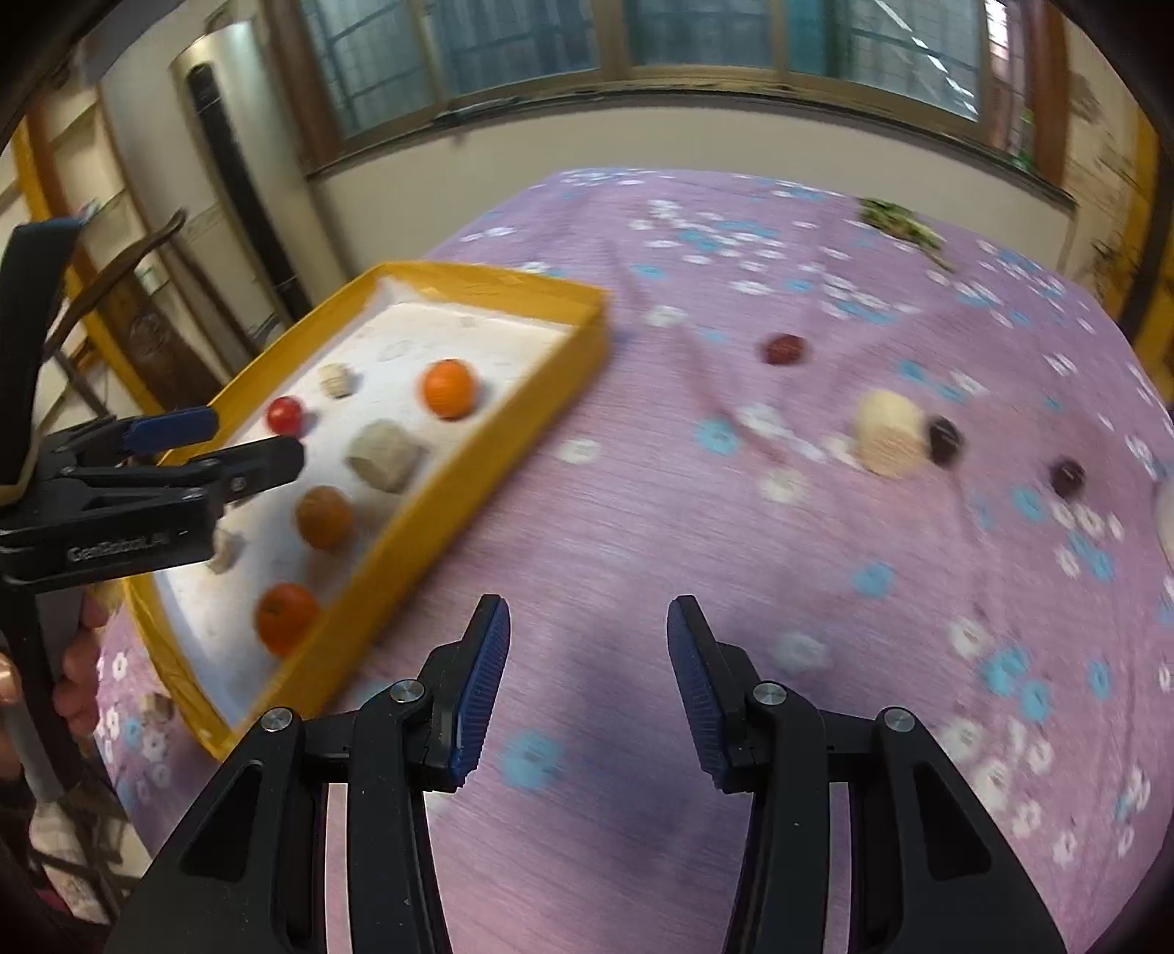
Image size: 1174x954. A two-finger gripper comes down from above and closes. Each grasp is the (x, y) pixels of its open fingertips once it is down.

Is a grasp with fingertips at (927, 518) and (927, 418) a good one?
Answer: No

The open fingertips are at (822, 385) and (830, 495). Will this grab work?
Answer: No

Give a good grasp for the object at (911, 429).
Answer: [[829, 433], [933, 459]]

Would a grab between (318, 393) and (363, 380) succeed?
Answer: Yes

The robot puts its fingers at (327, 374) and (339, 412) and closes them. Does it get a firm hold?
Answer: Yes

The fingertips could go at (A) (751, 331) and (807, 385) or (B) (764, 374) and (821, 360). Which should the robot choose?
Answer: A

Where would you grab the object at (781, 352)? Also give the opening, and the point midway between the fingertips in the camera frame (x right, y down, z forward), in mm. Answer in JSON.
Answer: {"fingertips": [[785, 331], [786, 384]], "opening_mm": 56, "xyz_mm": [122, -81, 245]}

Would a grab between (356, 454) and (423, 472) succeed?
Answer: Yes

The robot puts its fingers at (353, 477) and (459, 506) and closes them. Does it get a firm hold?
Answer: No

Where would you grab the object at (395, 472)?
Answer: [[353, 492], [412, 431]]

